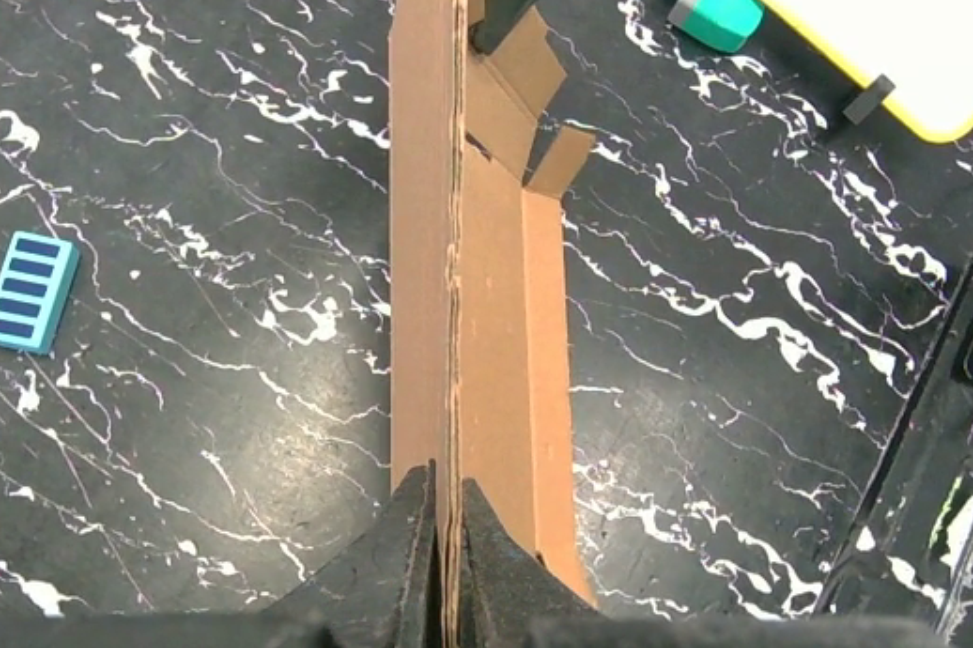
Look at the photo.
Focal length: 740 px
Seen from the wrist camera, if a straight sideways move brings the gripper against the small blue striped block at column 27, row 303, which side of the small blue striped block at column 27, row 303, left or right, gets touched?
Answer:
right
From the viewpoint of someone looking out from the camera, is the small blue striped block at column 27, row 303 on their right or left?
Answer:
left
